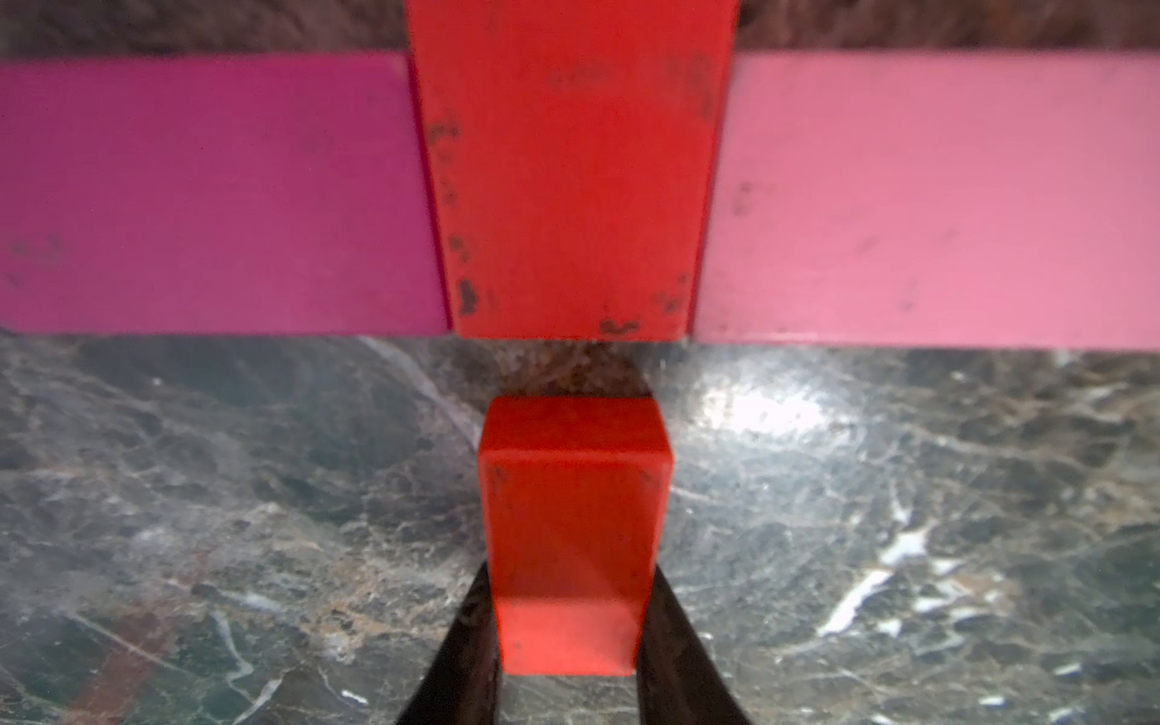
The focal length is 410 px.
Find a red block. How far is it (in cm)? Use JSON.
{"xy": [570, 96], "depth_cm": 3.9}
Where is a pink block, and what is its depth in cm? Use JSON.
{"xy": [936, 194], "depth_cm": 4.2}
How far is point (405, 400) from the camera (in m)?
0.075
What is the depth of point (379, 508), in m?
0.089
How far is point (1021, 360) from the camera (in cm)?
6.6
